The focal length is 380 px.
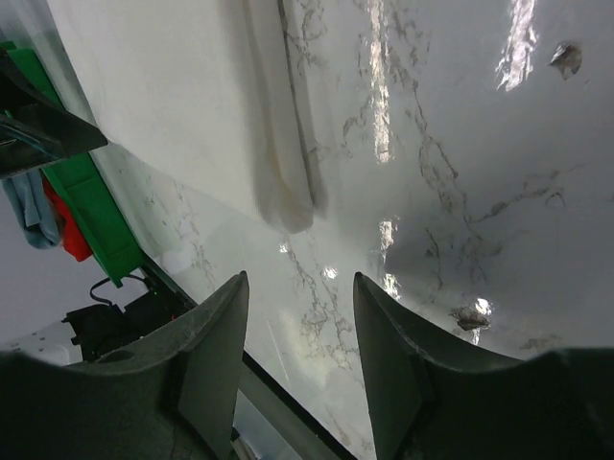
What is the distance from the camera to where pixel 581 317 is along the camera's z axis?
0.10m

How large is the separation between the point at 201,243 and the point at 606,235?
289 millimetres

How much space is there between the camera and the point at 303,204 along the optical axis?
0.511 feet

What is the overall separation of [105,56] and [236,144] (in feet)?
0.44

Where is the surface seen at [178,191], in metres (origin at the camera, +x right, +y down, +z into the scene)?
(-0.101, -0.032, 0.299)

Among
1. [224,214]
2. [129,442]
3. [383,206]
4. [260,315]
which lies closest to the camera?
[129,442]

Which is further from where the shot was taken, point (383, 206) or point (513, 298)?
point (383, 206)

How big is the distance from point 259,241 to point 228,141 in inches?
3.69

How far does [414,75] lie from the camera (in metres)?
0.10

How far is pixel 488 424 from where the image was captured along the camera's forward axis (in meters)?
0.05

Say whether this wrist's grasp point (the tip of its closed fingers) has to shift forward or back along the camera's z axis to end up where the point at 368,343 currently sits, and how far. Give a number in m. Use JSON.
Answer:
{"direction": "back", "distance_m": 0.034}

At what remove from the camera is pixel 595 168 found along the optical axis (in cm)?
7.6

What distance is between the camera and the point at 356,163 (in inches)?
5.10

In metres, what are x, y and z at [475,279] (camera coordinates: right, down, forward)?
(0.053, 0.015, 0.115)

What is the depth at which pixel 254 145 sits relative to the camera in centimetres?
13.5

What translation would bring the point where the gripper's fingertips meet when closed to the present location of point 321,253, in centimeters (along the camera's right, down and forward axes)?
(1.0, -1.0, 3.0)

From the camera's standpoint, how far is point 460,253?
0.376 feet

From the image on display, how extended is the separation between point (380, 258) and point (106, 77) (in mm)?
201

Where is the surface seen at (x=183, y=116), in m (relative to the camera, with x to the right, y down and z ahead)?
(-0.054, -0.051, 0.167)

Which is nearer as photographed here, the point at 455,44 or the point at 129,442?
the point at 129,442

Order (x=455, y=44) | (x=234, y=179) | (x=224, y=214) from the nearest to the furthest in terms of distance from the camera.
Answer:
(x=455, y=44) < (x=234, y=179) < (x=224, y=214)

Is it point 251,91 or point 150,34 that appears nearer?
point 251,91

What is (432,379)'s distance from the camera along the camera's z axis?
0.06 metres

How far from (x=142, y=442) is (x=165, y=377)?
1.0cm

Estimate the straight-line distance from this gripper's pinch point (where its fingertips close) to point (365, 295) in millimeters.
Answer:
34

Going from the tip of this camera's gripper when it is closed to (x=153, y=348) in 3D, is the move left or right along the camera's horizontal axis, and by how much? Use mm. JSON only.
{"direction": "left", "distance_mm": 30}

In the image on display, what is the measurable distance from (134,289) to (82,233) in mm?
175
